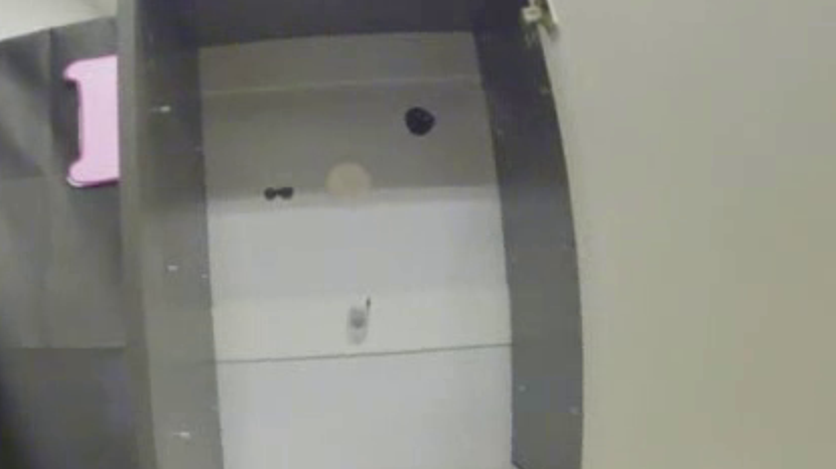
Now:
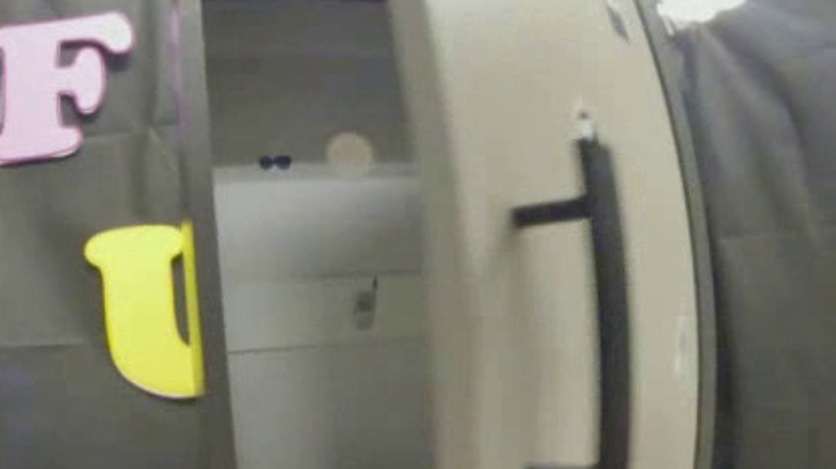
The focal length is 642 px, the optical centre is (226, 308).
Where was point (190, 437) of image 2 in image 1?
hidden
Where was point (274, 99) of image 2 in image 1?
[279, 135]
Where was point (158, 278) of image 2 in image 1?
hidden
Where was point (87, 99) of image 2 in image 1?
hidden
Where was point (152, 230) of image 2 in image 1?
hidden
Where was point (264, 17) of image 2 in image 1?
[270, 55]
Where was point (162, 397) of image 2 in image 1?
hidden
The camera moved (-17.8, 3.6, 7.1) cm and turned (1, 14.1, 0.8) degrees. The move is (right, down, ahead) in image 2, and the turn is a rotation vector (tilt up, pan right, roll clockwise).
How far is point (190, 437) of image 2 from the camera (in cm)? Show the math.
Same point in image 1: hidden, so can't triangulate
Depth: about 92.7 cm
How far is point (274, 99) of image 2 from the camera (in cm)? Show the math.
Same point in image 1: (279, 135)
Lens distortion: too large to triangulate
Depth: about 67.0 cm
